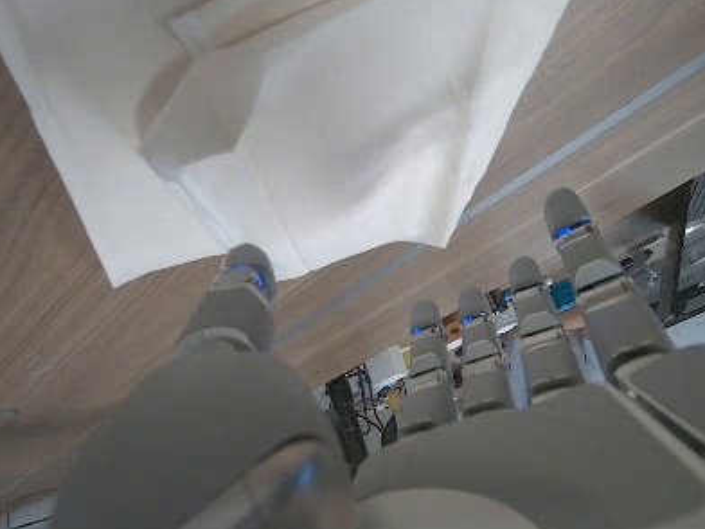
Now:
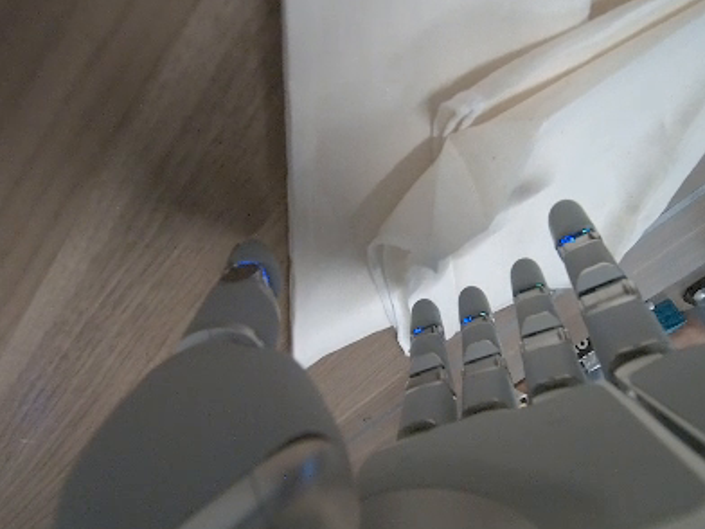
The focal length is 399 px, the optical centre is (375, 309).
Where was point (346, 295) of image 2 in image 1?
[152, 210]
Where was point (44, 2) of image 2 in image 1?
out of view
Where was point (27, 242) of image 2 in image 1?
out of view
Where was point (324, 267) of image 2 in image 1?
[109, 174]
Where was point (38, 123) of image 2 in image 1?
out of view
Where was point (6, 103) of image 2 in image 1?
out of view
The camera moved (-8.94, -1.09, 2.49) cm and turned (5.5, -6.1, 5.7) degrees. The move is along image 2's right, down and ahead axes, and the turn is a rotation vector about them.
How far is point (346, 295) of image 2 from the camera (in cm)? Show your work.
Match in image 1: (152, 210)
Lens distortion: small, but non-square pixels can throw off triangulation
Estimated depth ≈ 21.8 cm
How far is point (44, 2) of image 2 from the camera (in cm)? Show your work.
Match in image 1: out of view, so can't triangulate
Estimated depth ≈ 8.7 cm
